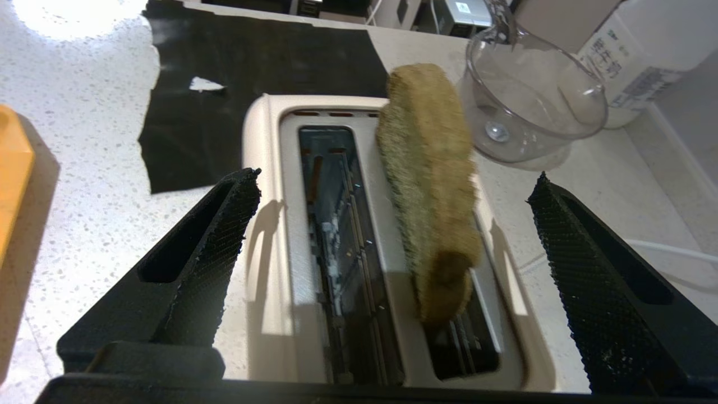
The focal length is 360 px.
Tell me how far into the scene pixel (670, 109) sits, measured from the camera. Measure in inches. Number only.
19.5

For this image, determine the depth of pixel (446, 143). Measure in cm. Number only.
10.9

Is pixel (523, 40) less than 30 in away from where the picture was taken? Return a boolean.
true

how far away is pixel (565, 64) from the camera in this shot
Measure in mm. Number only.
446

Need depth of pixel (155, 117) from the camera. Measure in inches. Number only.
14.3

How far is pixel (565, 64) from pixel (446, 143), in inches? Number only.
17.2

